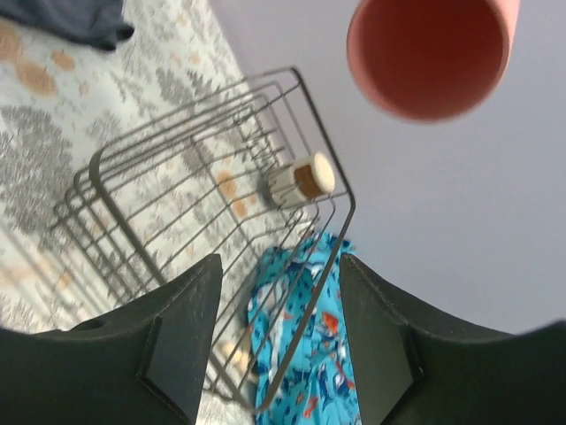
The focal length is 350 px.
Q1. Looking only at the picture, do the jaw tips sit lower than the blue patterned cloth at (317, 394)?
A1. No.

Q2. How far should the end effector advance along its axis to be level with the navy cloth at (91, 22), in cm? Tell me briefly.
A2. It's 30.2 cm.

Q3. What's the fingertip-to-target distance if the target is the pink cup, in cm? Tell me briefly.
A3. 14.6 cm from the fingertips.

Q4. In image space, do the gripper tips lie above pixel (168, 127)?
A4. No.

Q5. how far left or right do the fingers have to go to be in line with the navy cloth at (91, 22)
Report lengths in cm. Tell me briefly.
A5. 20.0 cm left or so.

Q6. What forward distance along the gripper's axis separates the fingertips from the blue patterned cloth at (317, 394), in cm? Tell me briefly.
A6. 4.4 cm in the pointing direction.

